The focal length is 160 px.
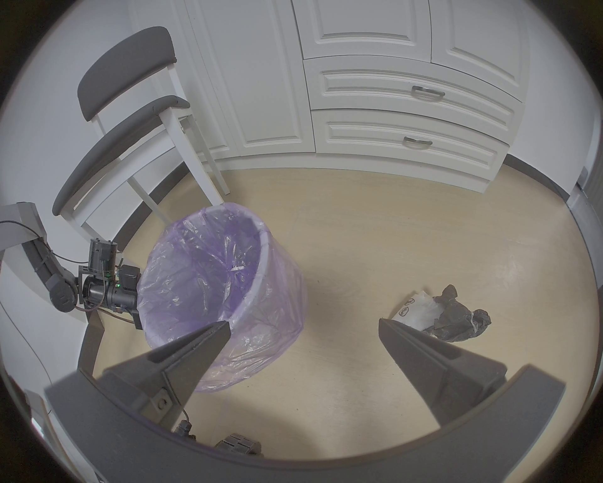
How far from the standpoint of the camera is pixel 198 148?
778mm

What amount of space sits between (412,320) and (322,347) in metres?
0.195

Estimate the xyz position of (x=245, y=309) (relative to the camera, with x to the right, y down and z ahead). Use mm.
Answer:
(-55, 66, 148)

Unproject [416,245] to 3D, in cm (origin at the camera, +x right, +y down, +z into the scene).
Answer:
(33.2, 1.0, 41.2)

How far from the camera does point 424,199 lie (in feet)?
1.664

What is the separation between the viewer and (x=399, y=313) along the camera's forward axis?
299 mm

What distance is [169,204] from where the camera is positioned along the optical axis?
811 mm

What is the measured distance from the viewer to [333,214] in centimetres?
53.1

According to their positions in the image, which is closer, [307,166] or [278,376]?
[278,376]

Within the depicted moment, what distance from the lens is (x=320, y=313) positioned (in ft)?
1.188

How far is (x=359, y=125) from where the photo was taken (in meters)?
0.493

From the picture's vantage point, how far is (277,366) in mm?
304

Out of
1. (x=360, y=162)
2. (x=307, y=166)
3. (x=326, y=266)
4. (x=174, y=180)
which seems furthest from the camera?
(x=174, y=180)

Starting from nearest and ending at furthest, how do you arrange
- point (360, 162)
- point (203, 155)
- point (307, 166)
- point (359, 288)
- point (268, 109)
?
point (359, 288) → point (268, 109) → point (360, 162) → point (307, 166) → point (203, 155)

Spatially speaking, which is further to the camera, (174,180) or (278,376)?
(174,180)

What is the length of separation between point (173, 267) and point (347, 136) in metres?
0.670

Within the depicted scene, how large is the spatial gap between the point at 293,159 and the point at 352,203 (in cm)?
36.9

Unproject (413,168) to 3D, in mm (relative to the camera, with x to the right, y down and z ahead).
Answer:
(460, -299, 552)

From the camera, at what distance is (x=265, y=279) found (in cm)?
16.8

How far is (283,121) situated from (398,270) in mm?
665

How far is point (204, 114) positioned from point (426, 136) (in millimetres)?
948

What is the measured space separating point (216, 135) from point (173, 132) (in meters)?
0.617

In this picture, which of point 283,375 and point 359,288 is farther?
point 359,288
